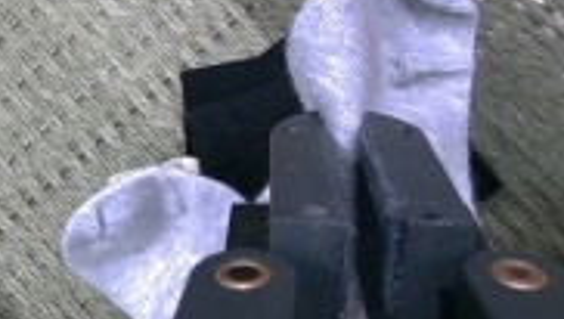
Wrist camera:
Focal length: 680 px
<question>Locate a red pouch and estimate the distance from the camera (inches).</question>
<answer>I don't see a red pouch.</answer>
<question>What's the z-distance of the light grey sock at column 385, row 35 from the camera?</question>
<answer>The depth is 5.5 inches.</answer>
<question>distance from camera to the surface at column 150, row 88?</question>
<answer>It's about 12.3 inches away.</answer>
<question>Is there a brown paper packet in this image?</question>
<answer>no</answer>
